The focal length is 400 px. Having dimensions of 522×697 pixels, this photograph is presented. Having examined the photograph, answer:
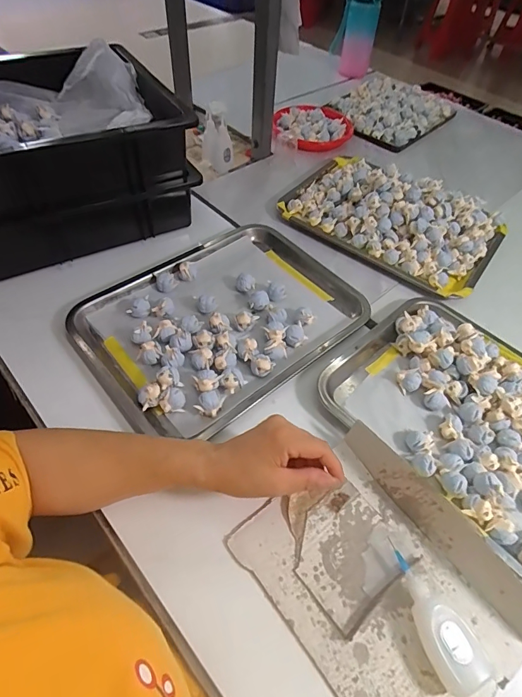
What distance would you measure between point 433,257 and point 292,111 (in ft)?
1.725

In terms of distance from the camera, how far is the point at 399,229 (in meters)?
0.653

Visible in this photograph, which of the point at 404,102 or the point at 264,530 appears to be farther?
the point at 404,102

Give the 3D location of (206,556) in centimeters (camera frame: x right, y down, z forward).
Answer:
(-5.1, 19.5, 37.0)

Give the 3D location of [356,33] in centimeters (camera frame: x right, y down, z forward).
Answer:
(26.9, -88.4, 111.0)

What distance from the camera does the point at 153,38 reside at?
52.89 inches

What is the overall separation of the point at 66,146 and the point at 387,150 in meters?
0.697

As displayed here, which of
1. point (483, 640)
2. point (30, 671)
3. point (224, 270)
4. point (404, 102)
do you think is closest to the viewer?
point (30, 671)

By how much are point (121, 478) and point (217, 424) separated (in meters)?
0.118

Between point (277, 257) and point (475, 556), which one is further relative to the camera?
point (277, 257)

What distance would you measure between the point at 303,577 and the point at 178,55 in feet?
3.756

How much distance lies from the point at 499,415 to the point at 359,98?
0.882 metres

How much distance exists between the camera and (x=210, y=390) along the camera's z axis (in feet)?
1.493

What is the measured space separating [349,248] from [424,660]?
546 millimetres

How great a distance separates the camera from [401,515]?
0.404 metres

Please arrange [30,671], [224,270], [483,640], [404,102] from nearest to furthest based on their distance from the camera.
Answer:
[30,671] < [483,640] < [224,270] < [404,102]

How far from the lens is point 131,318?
0.537 m

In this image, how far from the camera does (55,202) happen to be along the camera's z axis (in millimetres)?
519

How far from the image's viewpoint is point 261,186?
77.4cm

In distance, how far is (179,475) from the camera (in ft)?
1.158

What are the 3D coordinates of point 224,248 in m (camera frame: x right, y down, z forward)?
(-0.059, -0.158, 0.628)

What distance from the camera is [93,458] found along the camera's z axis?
1.169 ft

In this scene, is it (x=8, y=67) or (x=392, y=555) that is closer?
(x=392, y=555)
